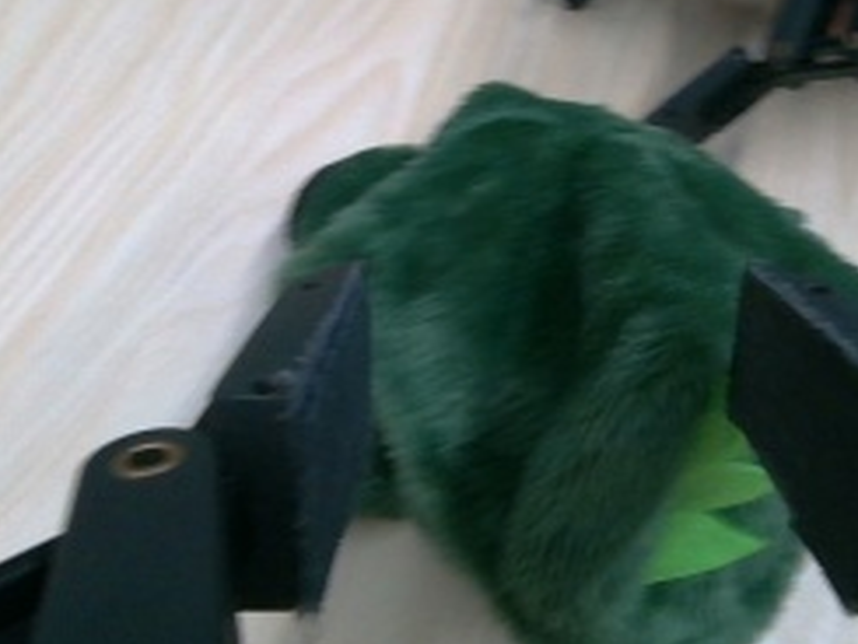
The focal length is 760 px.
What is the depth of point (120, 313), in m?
0.212
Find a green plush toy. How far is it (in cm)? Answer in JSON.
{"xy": [555, 236], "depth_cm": 17.1}
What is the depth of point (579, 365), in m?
0.150
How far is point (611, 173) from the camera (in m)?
0.165
